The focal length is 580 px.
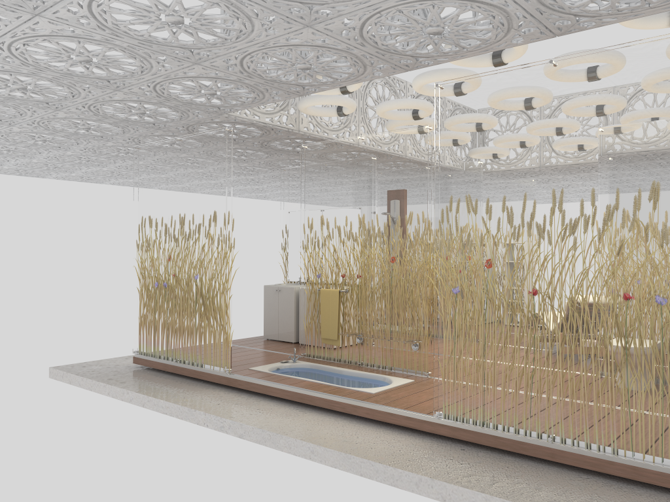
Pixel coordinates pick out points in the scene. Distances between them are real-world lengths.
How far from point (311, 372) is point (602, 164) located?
12.7 ft

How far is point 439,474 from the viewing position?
3795 millimetres

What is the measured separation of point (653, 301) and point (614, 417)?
0.77m

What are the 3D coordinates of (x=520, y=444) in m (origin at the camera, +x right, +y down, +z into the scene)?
(1.30, 1.36, 4.07)

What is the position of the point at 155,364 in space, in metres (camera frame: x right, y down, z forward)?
(-2.16, 1.36, 6.97)

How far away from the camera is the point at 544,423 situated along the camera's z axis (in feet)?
12.9

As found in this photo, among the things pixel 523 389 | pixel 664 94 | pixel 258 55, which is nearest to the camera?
pixel 664 94

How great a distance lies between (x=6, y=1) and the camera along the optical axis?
11.5ft

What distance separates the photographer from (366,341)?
6471mm

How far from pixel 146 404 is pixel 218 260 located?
64.1 inches

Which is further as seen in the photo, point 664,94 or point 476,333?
point 476,333

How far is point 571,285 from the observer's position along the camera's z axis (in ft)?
12.6

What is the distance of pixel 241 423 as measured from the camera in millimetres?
4918

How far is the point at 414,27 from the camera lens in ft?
12.8

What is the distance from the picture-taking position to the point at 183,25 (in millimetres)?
3885

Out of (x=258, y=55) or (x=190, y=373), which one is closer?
(x=258, y=55)

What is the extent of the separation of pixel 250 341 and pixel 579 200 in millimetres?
5577

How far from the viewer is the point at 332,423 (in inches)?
194

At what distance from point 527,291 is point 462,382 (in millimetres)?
862

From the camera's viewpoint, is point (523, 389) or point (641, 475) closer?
point (641, 475)

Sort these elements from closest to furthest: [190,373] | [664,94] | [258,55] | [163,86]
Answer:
1. [664,94]
2. [258,55]
3. [163,86]
4. [190,373]

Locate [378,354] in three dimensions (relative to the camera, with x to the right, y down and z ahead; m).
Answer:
(0.48, 1.14, 6.37)

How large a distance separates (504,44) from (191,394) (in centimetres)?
434
